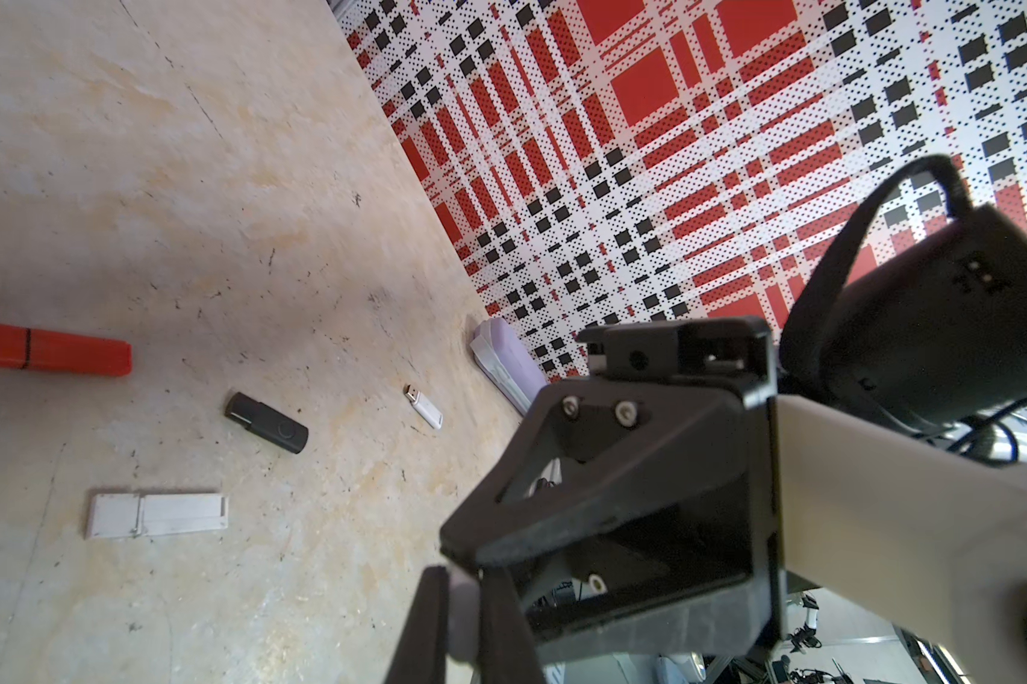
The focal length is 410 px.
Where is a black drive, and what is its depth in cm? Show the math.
Position in the image: (266, 423)
Endpoints: (227, 401), (306, 444)
Size in the image = √((306 − 227)² + (444 − 401)²) = 90 px
True size ≈ 5.6 cm
Depth = focal length × true size / size in the image = 410 × 5.6 / 90 = 25.5 cm
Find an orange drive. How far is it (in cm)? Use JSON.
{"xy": [46, 357], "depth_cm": 18.4}
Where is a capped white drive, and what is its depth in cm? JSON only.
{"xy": [156, 515], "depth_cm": 19.7}
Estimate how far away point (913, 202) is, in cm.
53.6
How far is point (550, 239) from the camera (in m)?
0.691
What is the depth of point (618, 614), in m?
0.101
